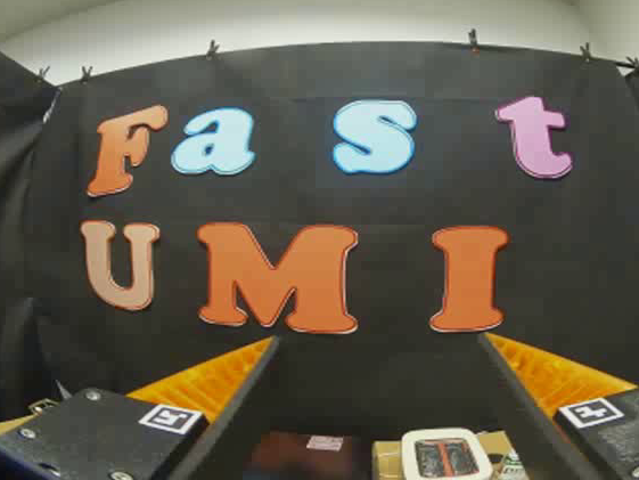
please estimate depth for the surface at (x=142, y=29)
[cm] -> 138.9
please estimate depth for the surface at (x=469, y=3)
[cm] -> 134.2
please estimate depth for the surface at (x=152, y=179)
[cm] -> 83.4
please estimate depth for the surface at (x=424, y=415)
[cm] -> 70.4
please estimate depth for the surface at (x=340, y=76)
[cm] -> 78.3
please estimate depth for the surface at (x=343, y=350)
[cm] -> 73.3
